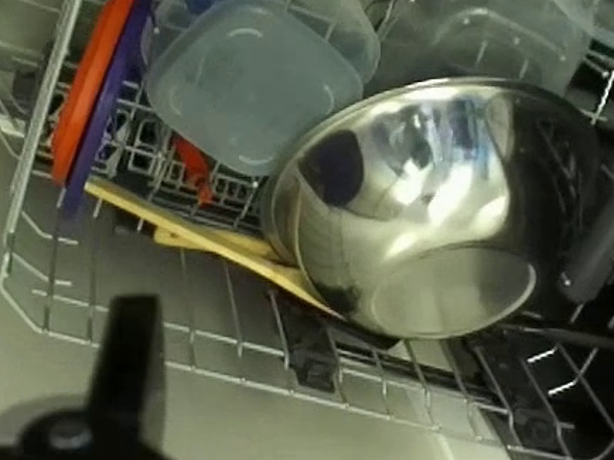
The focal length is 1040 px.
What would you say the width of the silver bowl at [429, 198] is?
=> About 275 mm
